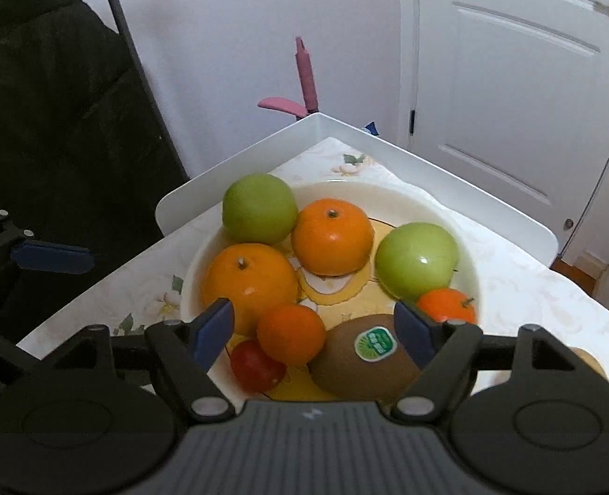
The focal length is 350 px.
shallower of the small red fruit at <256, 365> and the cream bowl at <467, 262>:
the small red fruit
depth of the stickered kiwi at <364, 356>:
17.6 cm
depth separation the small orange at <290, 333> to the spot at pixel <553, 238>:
3.8 cm
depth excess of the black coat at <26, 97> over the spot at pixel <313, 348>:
14.8 cm
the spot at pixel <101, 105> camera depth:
45.9 cm
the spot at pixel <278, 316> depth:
18.7 cm
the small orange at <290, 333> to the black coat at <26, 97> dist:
46.5 cm
